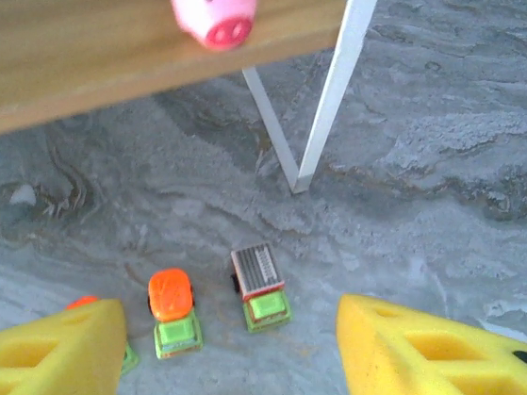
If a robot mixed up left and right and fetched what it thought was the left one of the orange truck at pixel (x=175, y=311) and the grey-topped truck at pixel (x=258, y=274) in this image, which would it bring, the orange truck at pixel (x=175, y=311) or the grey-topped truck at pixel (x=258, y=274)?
The grey-topped truck
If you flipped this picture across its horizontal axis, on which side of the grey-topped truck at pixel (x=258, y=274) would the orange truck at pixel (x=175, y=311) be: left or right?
Left
